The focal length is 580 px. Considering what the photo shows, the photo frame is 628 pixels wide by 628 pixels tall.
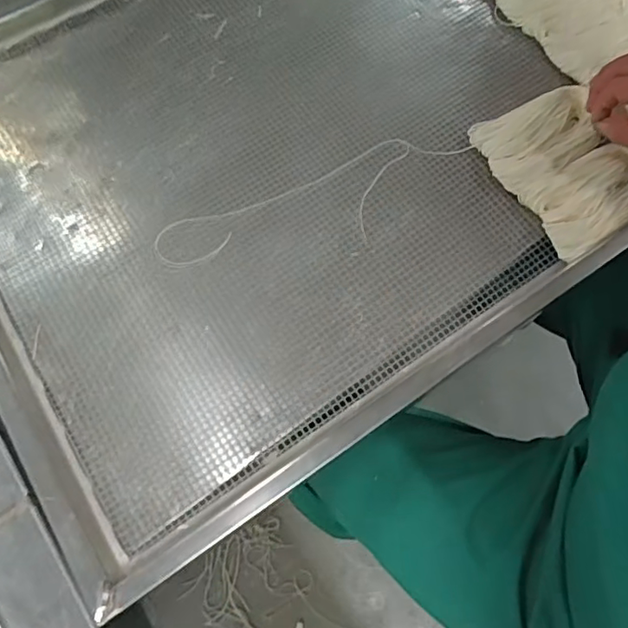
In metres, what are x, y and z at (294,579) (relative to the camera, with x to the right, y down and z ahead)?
(-0.029, 0.484, 1.099)

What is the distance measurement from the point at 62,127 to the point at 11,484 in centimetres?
35.6

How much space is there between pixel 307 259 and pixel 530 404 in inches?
25.43

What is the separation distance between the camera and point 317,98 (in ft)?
2.019

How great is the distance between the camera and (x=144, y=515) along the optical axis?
1.656ft

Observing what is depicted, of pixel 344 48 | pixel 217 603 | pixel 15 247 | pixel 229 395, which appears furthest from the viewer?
pixel 217 603

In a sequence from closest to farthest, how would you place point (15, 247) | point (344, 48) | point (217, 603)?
point (15, 247)
point (344, 48)
point (217, 603)

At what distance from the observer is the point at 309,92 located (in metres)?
0.619

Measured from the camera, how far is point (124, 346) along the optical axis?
55.1 centimetres

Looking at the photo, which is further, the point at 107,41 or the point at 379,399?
the point at 107,41

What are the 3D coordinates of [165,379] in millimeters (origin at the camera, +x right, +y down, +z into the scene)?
(-131, 58, 541)

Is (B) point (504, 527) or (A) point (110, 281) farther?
(A) point (110, 281)

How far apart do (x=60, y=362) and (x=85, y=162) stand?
210 millimetres

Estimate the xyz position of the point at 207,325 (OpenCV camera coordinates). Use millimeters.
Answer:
(-96, 9, 546)

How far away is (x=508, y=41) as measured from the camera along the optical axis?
63.3cm

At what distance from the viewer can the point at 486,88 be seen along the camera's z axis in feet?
1.991

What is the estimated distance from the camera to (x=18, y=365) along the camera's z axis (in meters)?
0.547

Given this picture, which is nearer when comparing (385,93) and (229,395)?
(229,395)

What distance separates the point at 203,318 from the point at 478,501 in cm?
29.2

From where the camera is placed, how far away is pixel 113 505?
1.667ft

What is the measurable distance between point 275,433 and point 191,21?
0.469 metres

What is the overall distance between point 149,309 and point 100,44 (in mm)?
325

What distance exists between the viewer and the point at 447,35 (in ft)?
2.114
